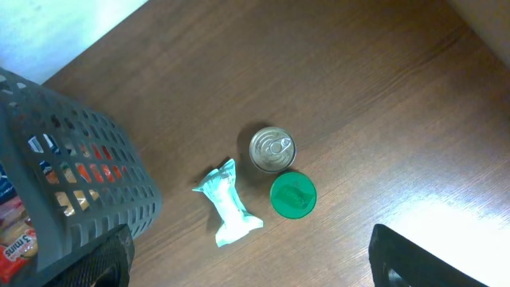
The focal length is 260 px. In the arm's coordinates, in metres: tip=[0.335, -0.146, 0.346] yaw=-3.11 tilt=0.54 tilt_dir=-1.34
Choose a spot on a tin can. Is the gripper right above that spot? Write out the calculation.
Tin can: at (272, 149)
Going straight down, the gripper lands at: (276, 185)
Error right in the picture: about -0.009 m
Error up in the picture: about 0.055 m
Picture right, in the arm's axes = (cos(yaw), sin(yaw)) = (cos(-3.11), sin(-3.11)) = (-1.000, -0.032)
Picture up, in the arm's axes = (-sin(yaw), cos(yaw)) = (0.032, -1.000)
Move = error right * picture right + error up * picture up = -0.009 * (-1.000, -0.032) + 0.055 * (0.032, -1.000) = (0.011, -0.055) m
Goal = tip + move = (0.335, -0.146) + (0.011, -0.055) = (0.346, -0.201) m
Distance to move = sqrt(0.011^2 + (-0.055)^2) = 0.056 m
Lined up (within 0.02 m)? 0.056 >= 0.02, so no
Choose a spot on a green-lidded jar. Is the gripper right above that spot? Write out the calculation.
Green-lidded jar: at (292, 195)
Going straight down, the gripper lands at: (276, 185)
Error right in the picture: about 0.023 m
Error up in the picture: about -0.014 m
Picture right, in the arm's axes = (cos(yaw), sin(yaw)) = (cos(-3.11), sin(-3.11)) = (-1.000, -0.032)
Picture up, in the arm's axes = (-sin(yaw), cos(yaw)) = (0.032, -1.000)
Move = error right * picture right + error up * picture up = 0.023 * (-1.000, -0.032) + (-0.014) * (0.032, -1.000) = (-0.023, 0.013) m
Goal = tip + move = (0.335, -0.146) + (-0.023, 0.013) = (0.312, -0.133) m
Distance to move = sqrt((-0.023)^2 + 0.013^2) = 0.026 m
Lined up (within 0.02 m)? 0.026 >= 0.02, so no
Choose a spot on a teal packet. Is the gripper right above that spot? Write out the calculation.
Teal packet: at (229, 205)
Going straight down, the gripper lands at: (276, 185)
Error right in the picture: about -0.077 m
Error up in the picture: about -0.035 m
Picture right, in the arm's axes = (cos(yaw), sin(yaw)) = (cos(-3.11), sin(-3.11)) = (-1.000, -0.032)
Picture up, in the arm's axes = (-sin(yaw), cos(yaw)) = (0.032, -1.000)
Move = error right * picture right + error up * picture up = -0.077 * (-1.000, -0.032) + (-0.035) * (0.032, -1.000) = (0.076, 0.037) m
Goal = tip + move = (0.335, -0.146) + (0.076, 0.037) = (0.411, -0.109) m
Distance to move = sqrt(0.076^2 + 0.037^2) = 0.085 m
Lined up (within 0.02 m)? 0.085 >= 0.02, so no
